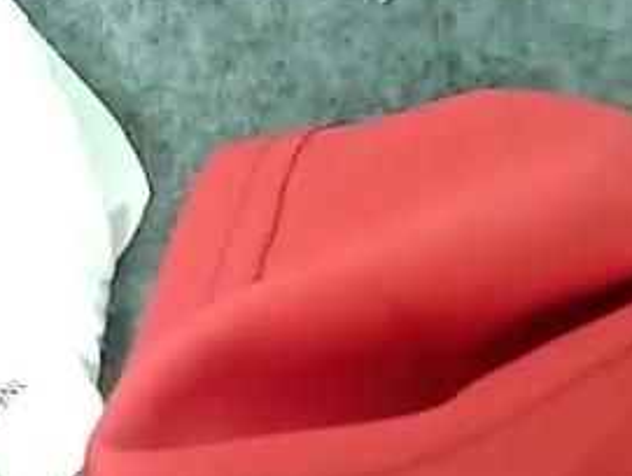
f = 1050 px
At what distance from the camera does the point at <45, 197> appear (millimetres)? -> about 179 mm
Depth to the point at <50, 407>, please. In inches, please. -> about 7 in
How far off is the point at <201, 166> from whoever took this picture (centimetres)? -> about 20 cm
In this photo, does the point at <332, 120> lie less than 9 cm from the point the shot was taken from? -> no
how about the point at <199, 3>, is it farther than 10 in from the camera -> no
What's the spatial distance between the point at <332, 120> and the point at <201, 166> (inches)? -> about 1 in
